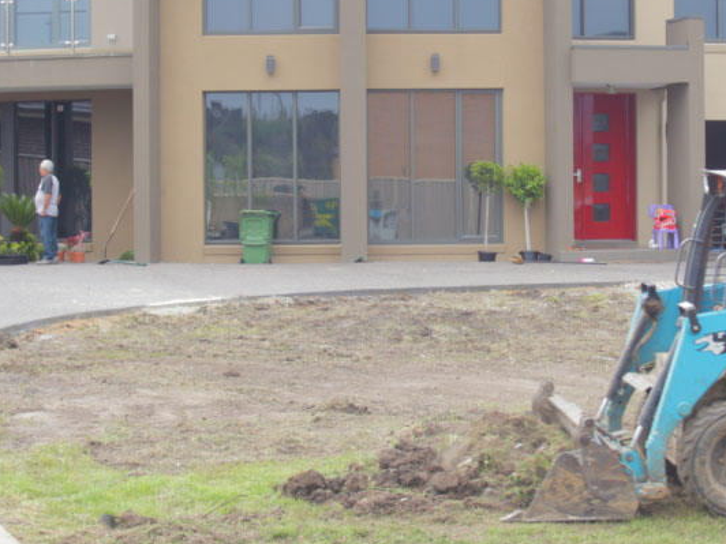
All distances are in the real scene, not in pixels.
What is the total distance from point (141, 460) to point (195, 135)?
15.7m

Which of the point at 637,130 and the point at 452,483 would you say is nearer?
the point at 452,483

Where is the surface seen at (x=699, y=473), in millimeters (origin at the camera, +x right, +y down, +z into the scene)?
(1838, 1102, 7524)

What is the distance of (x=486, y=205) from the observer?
24756mm

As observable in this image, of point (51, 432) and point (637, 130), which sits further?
point (637, 130)

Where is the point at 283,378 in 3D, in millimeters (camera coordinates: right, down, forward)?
(-780, 1034, 13091)

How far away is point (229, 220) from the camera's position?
24.5 m

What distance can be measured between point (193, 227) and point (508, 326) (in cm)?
907

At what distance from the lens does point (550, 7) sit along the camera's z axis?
24.4 metres

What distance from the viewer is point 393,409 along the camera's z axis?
11.4 meters

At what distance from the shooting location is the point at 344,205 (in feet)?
79.1

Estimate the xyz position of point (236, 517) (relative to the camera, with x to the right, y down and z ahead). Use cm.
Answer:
(-71, 138, 757)

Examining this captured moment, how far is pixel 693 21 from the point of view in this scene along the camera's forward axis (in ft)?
81.4

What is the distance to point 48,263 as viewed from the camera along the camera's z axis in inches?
916

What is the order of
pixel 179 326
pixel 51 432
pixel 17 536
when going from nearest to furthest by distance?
pixel 17 536 → pixel 51 432 → pixel 179 326

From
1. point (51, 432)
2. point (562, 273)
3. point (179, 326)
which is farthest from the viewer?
point (562, 273)

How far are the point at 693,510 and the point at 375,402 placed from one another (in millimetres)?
4355

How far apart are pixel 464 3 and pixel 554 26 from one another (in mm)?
1718

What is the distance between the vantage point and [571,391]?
12.4m

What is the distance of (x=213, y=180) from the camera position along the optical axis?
24443mm

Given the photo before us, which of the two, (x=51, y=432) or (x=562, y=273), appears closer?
(x=51, y=432)

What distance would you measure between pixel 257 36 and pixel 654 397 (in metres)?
17.7

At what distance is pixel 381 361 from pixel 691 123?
1259 centimetres
